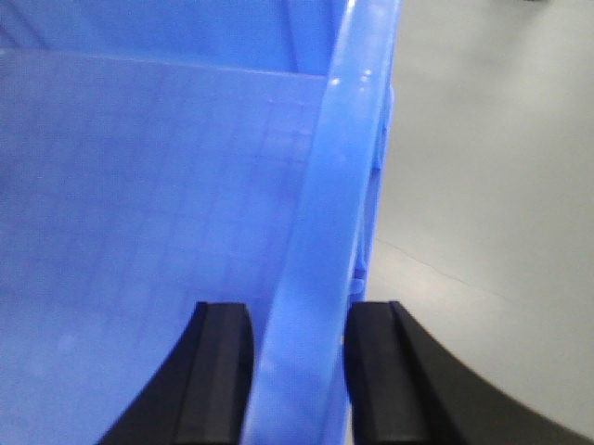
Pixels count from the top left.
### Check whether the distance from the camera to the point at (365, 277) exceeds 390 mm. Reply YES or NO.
NO.

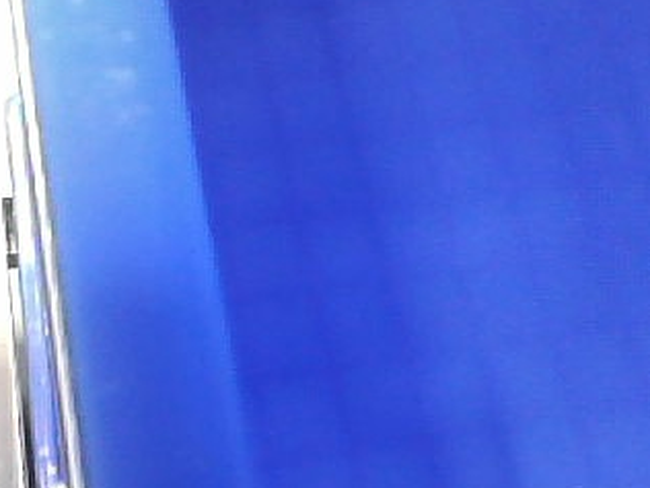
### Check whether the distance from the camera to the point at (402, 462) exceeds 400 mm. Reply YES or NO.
NO.

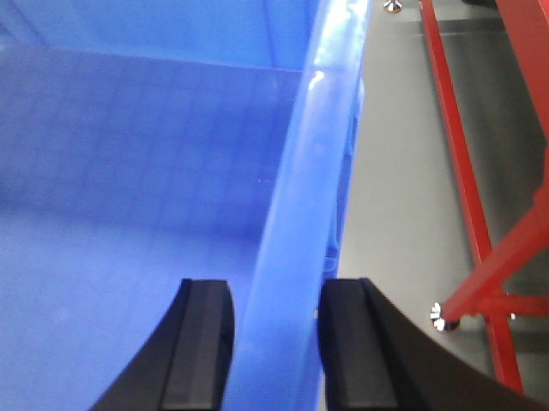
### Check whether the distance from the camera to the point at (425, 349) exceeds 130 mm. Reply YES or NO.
NO.

